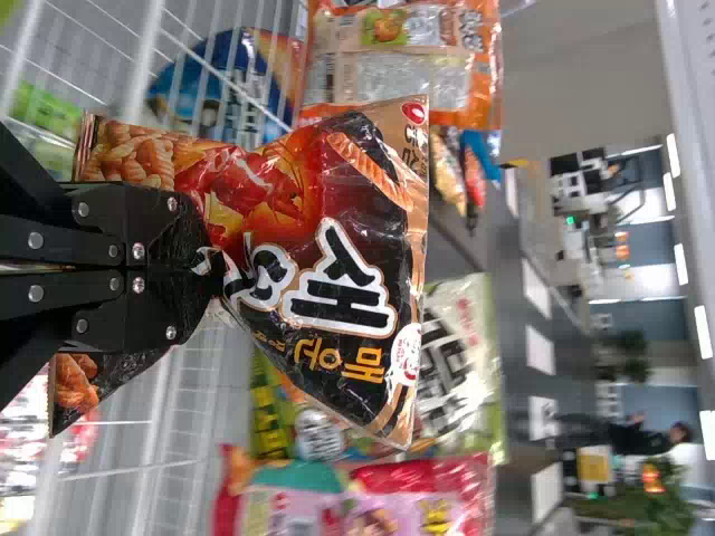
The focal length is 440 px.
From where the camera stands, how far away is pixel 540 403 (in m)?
5.584

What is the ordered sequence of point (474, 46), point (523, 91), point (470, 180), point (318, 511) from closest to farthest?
1. point (318, 511)
2. point (474, 46)
3. point (470, 180)
4. point (523, 91)

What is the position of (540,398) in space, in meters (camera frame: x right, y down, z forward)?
(2.276, 1.707, 5.616)

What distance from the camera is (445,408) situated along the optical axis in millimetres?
365

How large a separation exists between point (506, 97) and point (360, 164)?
205.4cm

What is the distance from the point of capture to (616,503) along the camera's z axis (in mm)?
5916

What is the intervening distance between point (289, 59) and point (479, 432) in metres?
0.449

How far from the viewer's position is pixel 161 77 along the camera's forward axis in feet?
1.726

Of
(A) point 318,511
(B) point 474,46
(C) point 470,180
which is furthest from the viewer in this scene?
(C) point 470,180

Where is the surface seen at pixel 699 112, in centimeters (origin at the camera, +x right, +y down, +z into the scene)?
(26.7, -12.2, 34.6)

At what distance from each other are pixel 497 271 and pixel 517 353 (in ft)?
3.390

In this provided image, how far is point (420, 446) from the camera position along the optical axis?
355 mm

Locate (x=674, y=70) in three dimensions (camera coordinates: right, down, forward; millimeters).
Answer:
(260, -163, 363)

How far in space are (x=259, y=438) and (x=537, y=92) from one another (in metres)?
1.985

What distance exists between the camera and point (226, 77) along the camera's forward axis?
48.9 centimetres

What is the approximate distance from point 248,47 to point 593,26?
1621 millimetres

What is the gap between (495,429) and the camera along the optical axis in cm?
37.4

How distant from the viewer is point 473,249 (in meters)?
1.589

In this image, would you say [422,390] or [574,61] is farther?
[574,61]

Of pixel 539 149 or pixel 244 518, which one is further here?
pixel 539 149

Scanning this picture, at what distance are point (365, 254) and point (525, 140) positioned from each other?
7.403 feet

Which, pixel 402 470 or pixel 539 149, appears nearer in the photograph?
pixel 402 470

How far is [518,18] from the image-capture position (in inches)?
65.10
